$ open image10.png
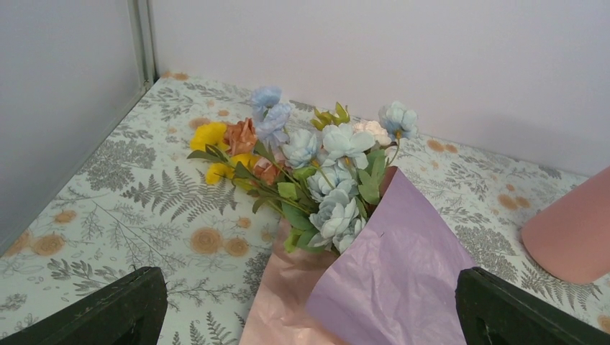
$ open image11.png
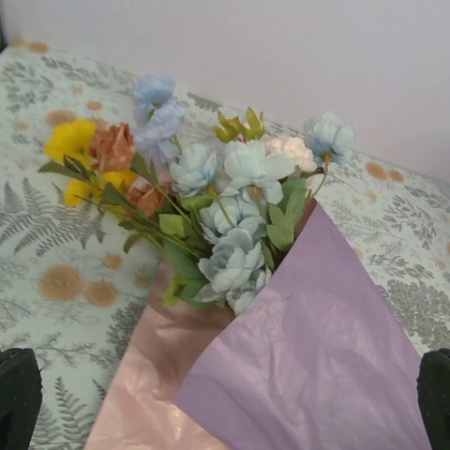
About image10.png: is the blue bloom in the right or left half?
right
